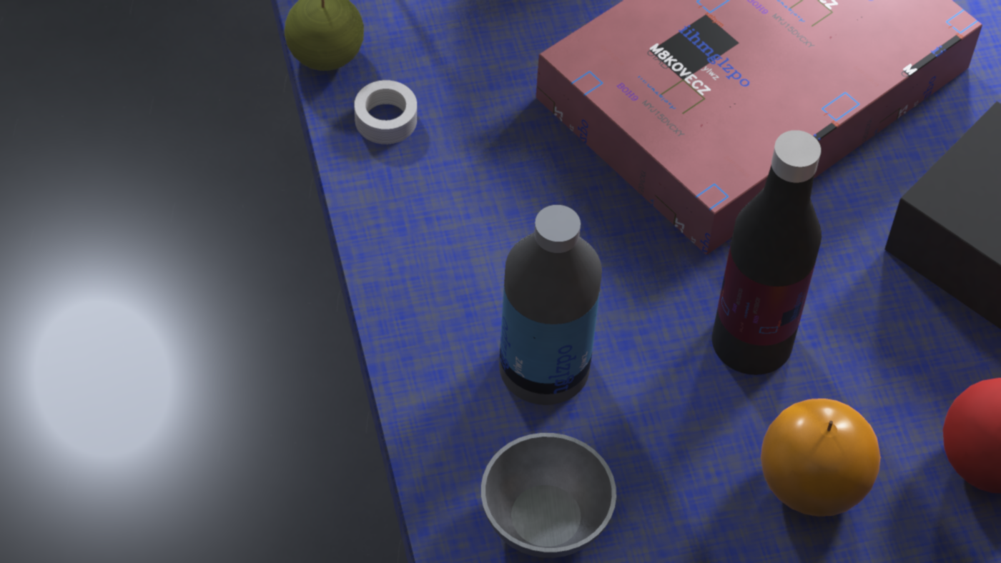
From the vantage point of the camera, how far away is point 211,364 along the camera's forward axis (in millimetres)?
2480

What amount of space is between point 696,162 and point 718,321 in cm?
13.1

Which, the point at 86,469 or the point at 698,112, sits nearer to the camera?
the point at 698,112

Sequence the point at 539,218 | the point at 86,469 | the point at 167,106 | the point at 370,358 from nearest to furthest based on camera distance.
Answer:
1. the point at 539,218
2. the point at 370,358
3. the point at 86,469
4. the point at 167,106

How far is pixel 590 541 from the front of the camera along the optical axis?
147.8 centimetres

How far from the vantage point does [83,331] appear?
250.0 cm

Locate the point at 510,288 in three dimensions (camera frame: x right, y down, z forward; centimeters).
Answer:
(0.7, 0.5, 148.6)

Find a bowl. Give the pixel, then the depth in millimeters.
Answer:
(548, 494), 1533 millimeters

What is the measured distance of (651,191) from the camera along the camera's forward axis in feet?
5.486

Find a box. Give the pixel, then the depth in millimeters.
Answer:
(742,88), 1681 millimeters

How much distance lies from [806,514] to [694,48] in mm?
396

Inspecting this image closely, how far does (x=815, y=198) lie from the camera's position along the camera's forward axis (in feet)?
5.550

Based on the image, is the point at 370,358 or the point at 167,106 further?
the point at 167,106

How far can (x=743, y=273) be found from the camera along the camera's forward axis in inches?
59.40

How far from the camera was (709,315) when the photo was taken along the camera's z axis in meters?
1.627

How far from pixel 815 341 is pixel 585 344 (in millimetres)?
191

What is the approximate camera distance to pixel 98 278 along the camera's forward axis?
2.540m

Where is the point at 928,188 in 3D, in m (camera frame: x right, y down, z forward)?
(0.316, -0.069, 1.617)

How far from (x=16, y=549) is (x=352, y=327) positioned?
86.1 cm
